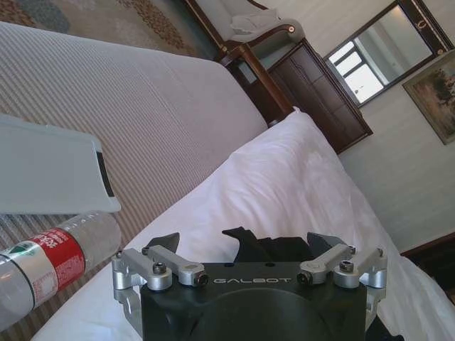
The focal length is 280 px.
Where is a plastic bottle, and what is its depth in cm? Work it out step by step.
Position in the image: (45, 263)
Opposite edges: (31, 238), (65, 286)
Apparent size = sqrt((65 - 31)**2 + (286 - 238)**2) = 59 px
Actual size ~ 5.8 cm
Distance from the camera = focal length * actual size / apparent size = 280 * 5.8 / 59 = 27.5 cm
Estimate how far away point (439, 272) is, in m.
3.136
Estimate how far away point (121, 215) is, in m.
0.434
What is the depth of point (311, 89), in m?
2.810
